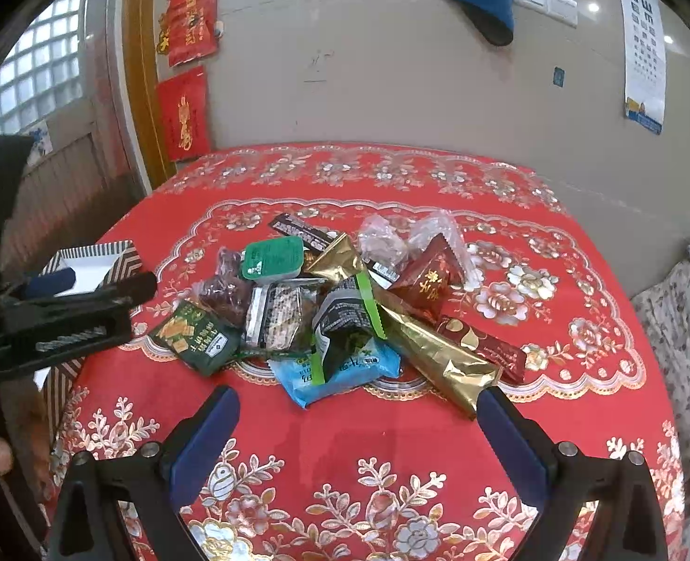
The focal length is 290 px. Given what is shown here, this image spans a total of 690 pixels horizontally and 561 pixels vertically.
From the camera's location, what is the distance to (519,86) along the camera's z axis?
0.455 metres

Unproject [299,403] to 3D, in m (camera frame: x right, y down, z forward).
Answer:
(-0.030, 0.079, 0.174)

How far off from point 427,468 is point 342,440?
2.32 inches

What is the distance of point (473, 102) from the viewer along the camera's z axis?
0.514m

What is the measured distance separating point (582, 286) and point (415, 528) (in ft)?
1.050

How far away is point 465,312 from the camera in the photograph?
0.243m

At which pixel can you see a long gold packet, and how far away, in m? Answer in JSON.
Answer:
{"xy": [438, 357], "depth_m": 0.180}

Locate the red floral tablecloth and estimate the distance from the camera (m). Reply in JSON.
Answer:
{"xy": [349, 441], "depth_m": 0.164}

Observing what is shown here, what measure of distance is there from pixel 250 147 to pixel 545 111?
0.726 metres

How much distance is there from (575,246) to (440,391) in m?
0.339

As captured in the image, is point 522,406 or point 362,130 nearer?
point 522,406

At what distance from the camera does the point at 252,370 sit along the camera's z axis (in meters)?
0.205

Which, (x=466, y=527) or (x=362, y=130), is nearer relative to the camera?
(x=466, y=527)

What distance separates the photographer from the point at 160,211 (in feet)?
1.385

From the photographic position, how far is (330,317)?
17.0cm

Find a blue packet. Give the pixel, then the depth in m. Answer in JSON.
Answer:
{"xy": [339, 371], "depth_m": 0.181}

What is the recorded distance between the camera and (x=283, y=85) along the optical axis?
558 mm

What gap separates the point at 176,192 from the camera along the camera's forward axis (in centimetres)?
47.7

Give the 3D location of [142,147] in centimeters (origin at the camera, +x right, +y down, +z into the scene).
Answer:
(-56.6, -38.5, 59.7)

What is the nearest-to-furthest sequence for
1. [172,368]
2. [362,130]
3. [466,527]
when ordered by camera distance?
1. [466,527]
2. [172,368]
3. [362,130]
